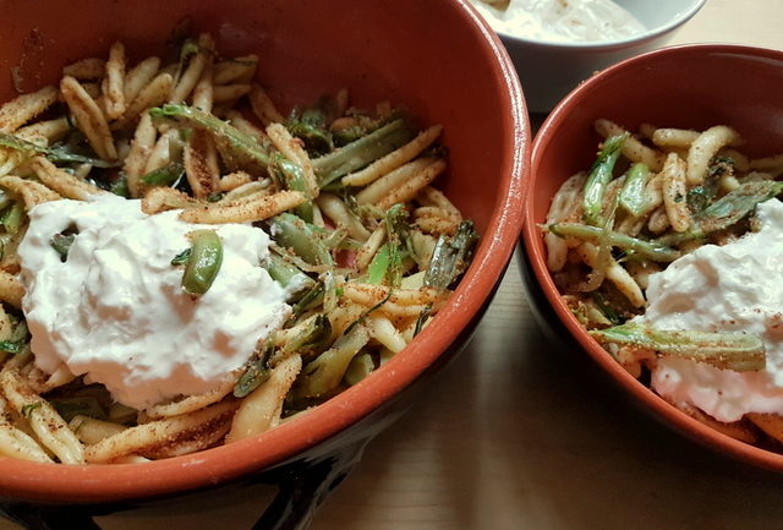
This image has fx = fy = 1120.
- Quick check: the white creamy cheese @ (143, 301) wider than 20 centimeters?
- nope
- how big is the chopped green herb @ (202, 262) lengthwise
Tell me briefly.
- 2.1 centimeters or so.
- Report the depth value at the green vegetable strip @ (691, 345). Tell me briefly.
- 37.0 centimeters.
